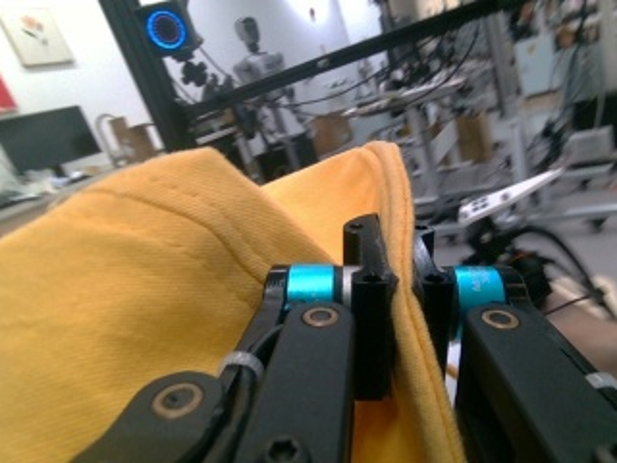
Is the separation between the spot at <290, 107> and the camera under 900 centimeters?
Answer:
yep
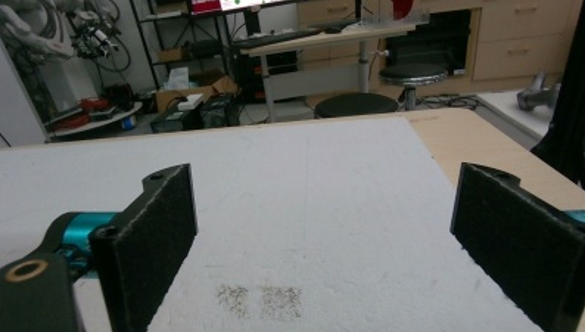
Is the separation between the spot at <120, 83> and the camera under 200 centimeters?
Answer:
nope
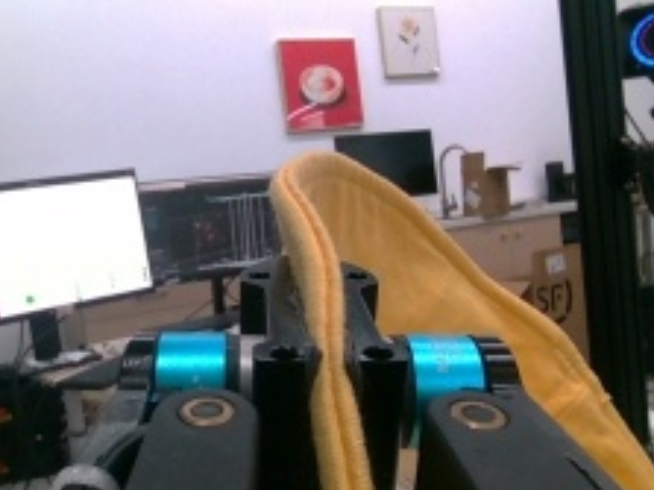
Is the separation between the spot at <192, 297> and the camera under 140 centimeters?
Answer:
nope
